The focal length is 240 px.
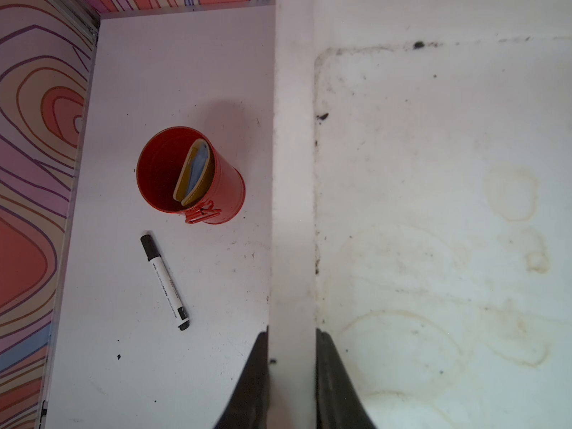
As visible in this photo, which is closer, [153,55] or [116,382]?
[116,382]

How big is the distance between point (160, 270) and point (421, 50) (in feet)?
1.277

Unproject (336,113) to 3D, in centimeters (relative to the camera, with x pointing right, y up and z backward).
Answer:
(2.7, 5.1, -12.8)

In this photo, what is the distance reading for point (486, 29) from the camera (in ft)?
0.402

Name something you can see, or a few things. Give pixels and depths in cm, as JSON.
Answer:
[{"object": "marker", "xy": [166, 282], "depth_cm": 36.2}, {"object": "red cup", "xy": [188, 178], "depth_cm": 27.5}]

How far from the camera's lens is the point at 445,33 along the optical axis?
0.125m

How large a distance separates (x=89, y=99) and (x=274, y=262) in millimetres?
542

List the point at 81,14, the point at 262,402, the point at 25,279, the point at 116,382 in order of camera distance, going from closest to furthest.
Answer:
the point at 262,402
the point at 116,382
the point at 25,279
the point at 81,14

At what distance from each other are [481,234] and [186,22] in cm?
53.9

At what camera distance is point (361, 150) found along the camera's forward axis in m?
0.125

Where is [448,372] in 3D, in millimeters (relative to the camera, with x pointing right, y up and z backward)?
(76, -70, -112)

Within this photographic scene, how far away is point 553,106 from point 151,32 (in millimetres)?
566

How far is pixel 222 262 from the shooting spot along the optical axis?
1.190 feet

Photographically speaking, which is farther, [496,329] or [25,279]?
[25,279]

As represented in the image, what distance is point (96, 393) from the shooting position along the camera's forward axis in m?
0.364

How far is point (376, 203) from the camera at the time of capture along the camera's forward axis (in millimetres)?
121

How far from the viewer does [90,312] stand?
15.01 inches

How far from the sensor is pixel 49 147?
0.422 metres
